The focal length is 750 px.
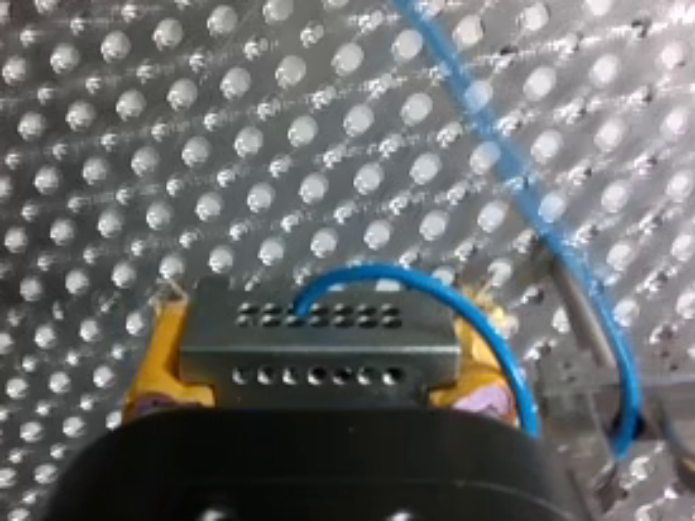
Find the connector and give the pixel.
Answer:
[314, 345]

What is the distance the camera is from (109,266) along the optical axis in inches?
11.38

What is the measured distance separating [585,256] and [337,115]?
0.320 ft

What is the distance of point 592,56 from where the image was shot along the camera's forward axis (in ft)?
0.807

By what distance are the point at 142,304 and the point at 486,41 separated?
0.158 m

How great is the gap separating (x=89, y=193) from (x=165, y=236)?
0.107 feet

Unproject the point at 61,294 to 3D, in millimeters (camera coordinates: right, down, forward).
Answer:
(-113, 13, 295)

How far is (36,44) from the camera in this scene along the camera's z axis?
0.887ft

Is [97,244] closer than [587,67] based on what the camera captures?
No

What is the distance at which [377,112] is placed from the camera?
260 mm

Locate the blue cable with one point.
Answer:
(491, 135)

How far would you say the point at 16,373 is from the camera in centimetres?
30.8

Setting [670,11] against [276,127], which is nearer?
[670,11]

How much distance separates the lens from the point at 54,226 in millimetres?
287

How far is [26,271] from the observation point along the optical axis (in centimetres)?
29.5

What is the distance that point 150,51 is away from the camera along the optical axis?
0.265 meters

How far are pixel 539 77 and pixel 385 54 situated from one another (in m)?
0.050

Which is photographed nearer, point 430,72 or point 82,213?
point 430,72

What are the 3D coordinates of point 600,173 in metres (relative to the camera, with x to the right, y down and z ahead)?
(0.083, -0.029, 0.255)
